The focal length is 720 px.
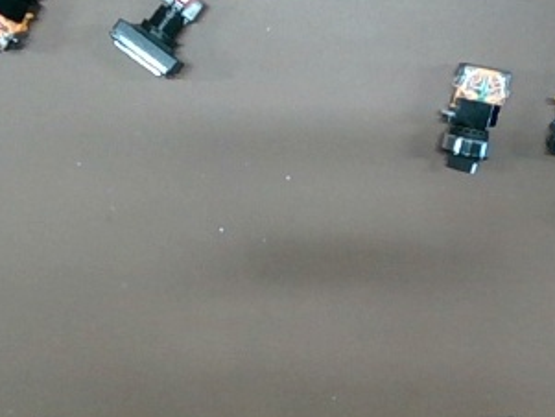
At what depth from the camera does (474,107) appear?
501 millimetres

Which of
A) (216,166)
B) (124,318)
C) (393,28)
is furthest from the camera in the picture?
(124,318)

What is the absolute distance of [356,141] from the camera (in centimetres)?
53.8

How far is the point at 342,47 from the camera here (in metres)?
0.521

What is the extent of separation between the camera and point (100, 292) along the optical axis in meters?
0.591

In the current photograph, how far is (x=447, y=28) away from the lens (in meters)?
0.510

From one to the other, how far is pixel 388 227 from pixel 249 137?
128 mm

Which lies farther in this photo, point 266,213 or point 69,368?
point 69,368

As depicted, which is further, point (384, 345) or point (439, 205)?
point (384, 345)

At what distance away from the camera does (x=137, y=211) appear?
0.570 m

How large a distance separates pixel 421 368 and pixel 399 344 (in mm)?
28

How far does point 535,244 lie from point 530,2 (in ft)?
0.601

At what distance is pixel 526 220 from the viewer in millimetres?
543

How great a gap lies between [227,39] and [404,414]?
337 mm

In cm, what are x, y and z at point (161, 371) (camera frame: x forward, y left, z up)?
(60.6, 9.6, -13.6)

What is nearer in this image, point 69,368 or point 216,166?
point 216,166

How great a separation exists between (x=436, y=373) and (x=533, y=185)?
174mm

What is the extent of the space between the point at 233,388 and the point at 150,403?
73 millimetres

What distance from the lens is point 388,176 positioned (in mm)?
543

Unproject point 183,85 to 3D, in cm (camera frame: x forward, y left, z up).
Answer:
(53.9, 7.0, 9.2)

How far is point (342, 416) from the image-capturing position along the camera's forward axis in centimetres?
60.2

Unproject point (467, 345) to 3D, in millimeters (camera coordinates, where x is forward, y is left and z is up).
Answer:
(575, -154, -111)

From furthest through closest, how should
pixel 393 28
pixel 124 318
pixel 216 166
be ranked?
1. pixel 124 318
2. pixel 216 166
3. pixel 393 28
